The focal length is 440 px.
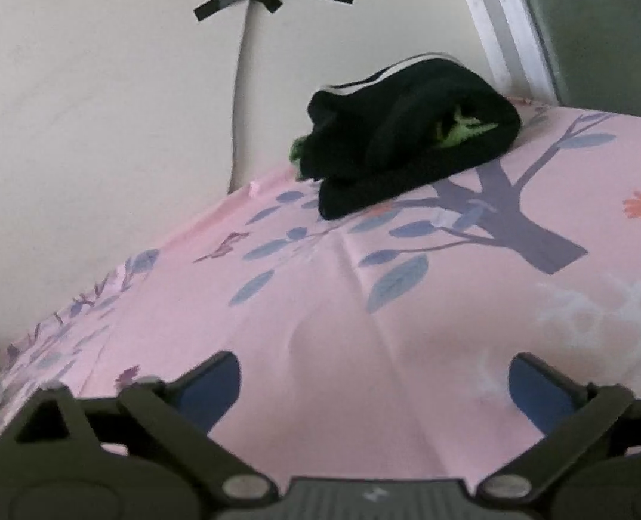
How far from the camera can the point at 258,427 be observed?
0.192 m

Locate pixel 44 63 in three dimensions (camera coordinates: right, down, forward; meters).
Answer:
(-0.364, -0.244, 0.446)

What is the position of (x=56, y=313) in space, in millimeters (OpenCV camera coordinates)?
(-392, 80, 564)

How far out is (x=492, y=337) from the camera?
6.69 inches

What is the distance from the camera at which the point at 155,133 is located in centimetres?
51.3

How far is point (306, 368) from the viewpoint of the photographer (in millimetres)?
212

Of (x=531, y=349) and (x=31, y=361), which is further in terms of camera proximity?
(x=31, y=361)

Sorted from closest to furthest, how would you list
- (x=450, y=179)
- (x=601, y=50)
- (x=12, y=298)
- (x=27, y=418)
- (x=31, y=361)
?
1. (x=27, y=418)
2. (x=450, y=179)
3. (x=601, y=50)
4. (x=31, y=361)
5. (x=12, y=298)

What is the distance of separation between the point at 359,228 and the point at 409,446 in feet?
0.638

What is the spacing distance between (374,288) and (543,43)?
16.57 inches

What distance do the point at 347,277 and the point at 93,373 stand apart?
0.238 metres

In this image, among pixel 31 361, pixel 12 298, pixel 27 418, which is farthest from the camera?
pixel 12 298

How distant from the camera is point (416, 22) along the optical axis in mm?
519

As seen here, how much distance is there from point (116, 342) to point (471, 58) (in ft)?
1.839

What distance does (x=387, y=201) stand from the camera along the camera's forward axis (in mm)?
339

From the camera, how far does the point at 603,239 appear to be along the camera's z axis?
0.180 meters

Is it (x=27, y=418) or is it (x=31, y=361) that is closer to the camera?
(x=27, y=418)

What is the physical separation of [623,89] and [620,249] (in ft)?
1.047

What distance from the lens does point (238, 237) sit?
0.470 metres

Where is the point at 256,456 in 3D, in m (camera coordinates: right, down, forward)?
(-0.030, 0.085, 0.177)

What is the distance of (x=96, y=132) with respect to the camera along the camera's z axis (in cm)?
49.6

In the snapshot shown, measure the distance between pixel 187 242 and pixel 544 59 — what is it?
504mm

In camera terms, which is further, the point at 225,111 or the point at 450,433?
the point at 225,111
